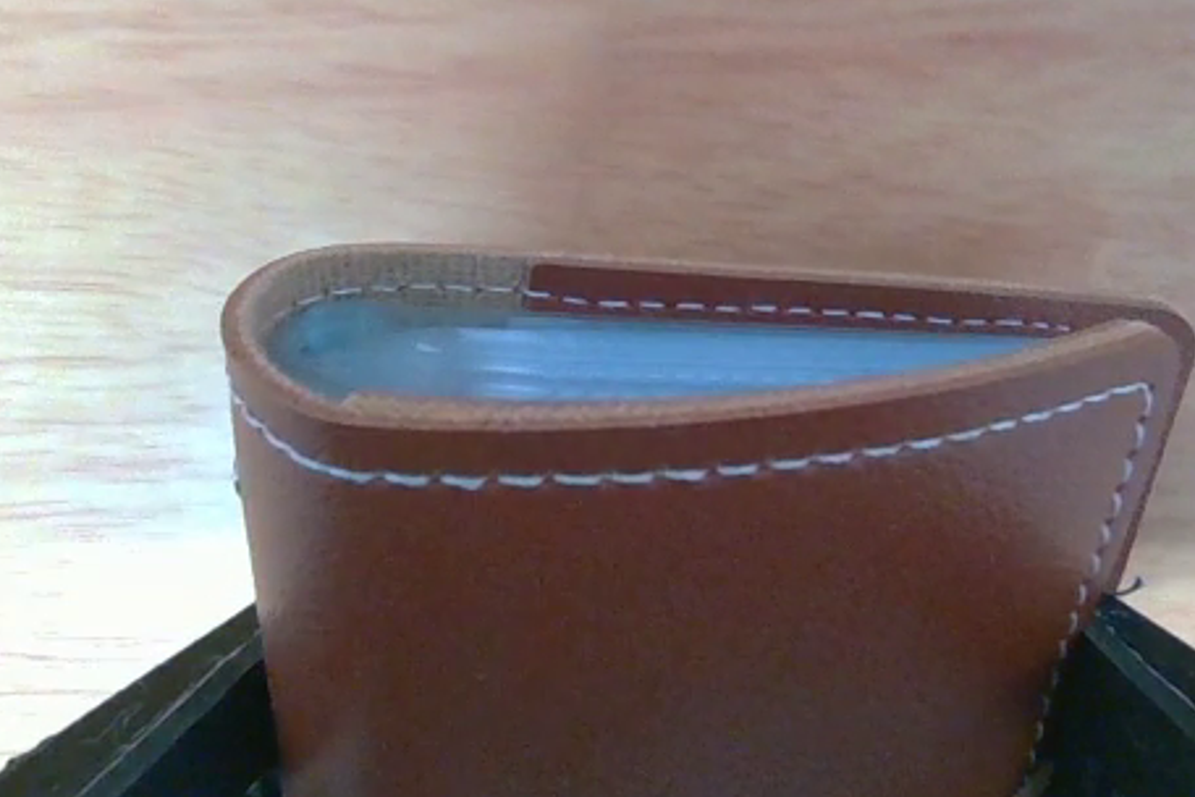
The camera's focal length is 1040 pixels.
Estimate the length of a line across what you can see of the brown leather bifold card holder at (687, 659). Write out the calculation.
Real span ≈ 6.5 cm
Edges: (255, 583), (1115, 583)
Apparent span = 1115 - 255 = 860 px
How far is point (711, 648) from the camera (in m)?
0.065
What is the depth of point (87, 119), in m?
0.104
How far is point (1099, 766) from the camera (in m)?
0.083
